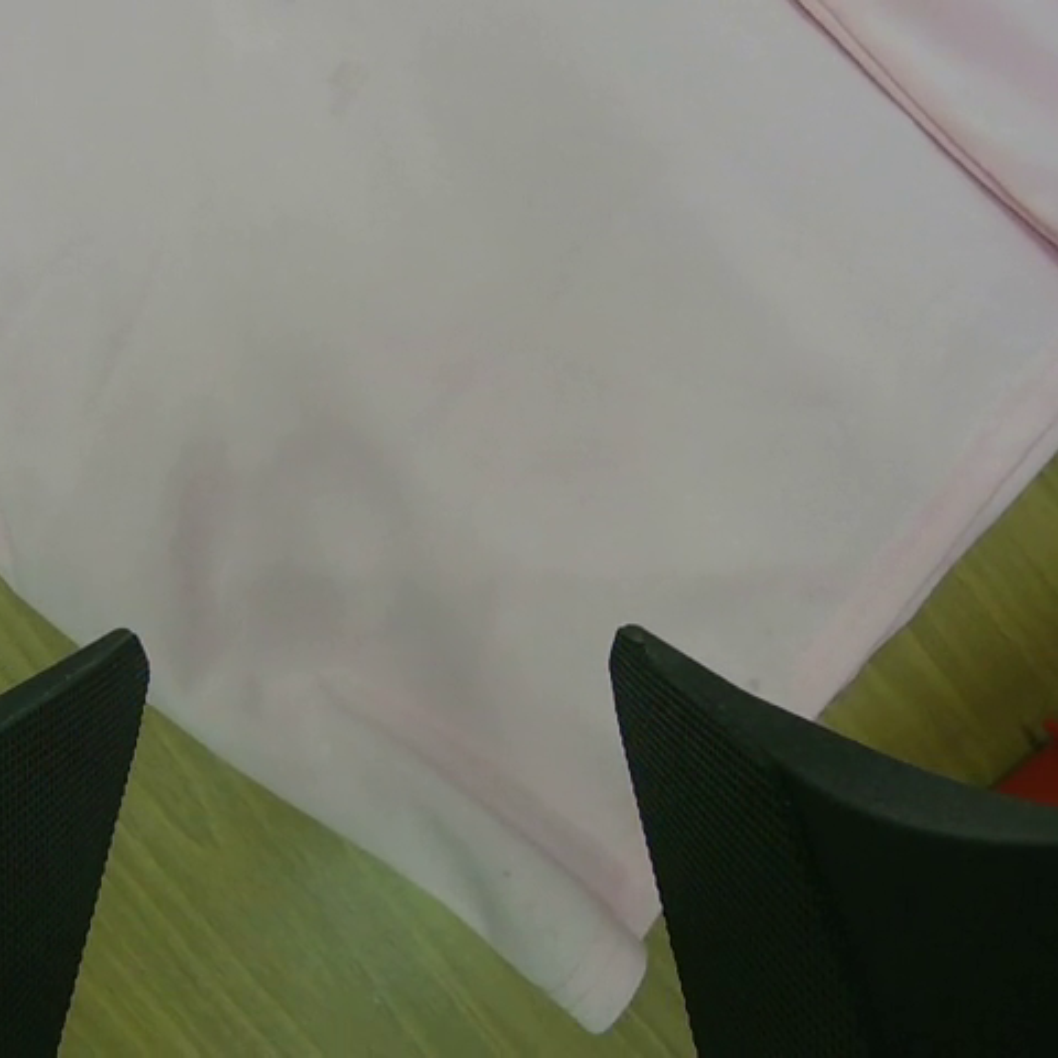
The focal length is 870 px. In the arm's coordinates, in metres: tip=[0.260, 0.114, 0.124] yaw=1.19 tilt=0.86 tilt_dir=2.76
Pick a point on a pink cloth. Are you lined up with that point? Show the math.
Pink cloth: pixel (1001, 78)
Where the gripper would land, going straight down: (383, 595)
Offset right in the image ~ 0.185 m
Offset up in the image ~ 0.153 m
Image right, in the arm's axes = (cos(yaw), sin(yaw)) = (cos(1.19), sin(1.19)) = (0.372, 0.928)
Image up, in the arm's axes = (-sin(yaw), cos(yaw)) = (-0.928, 0.372)
Move = offset right * image right + offset up * image up = 0.185 * (0.372, 0.928) + 0.153 * (-0.928, 0.372) = (-0.073, 0.229) m
Goal = tip + move = (0.260, 0.114) + (-0.073, 0.229) = (0.187, 0.343) m
Length of the move = sqrt((-0.073)**2 + 0.229**2) = 0.240 m
Lined up (within 0.02 m)? 0.240 >= 0.02, so no
